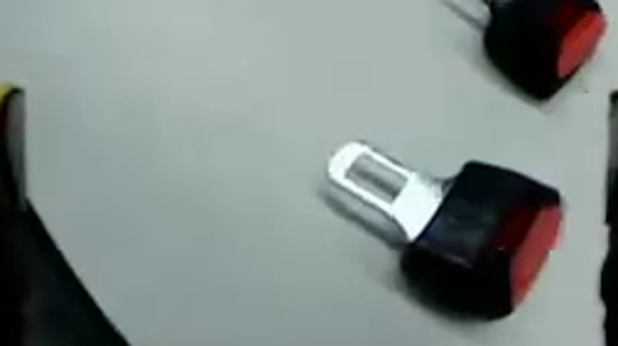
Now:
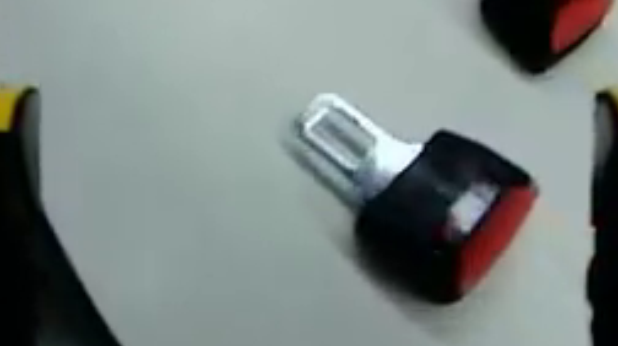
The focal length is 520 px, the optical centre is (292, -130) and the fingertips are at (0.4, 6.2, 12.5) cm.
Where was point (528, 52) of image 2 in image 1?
[533, 81]
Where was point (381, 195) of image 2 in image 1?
[426, 230]
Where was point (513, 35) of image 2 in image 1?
[517, 66]
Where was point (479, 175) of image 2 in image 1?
[514, 199]
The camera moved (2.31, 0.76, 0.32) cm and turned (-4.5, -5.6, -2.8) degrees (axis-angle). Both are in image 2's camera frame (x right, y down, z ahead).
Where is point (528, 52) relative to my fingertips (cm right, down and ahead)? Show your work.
Match in image 1: (533, 81)
Lens distortion: too large to triangulate
Depth ≈ 18.6 cm
Right of the camera ≈ 9.6 cm
Down from the camera ≈ 7.4 cm
From the fingertips = (right, down, depth) - fingertips = (9.6, 7.4, 18.6) - (0.4, 6.2, 12.5) = (9.2, 1.2, 6.1) cm
Is that point where the fingertips would close? no
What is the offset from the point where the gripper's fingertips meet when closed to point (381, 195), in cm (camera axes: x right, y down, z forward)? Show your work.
Match in image 1: (426, 230)
Lens distortion: too large to triangulate
Depth ≈ 13.5 cm
Right of the camera ≈ 2.7 cm
Down from the camera ≈ 9.9 cm
From the fingertips = (right, down, depth) - fingertips = (2.7, 9.9, 13.5) - (0.4, 6.2, 12.5) = (2.3, 3.7, 1.0) cm
Is that point where the fingertips would close? no
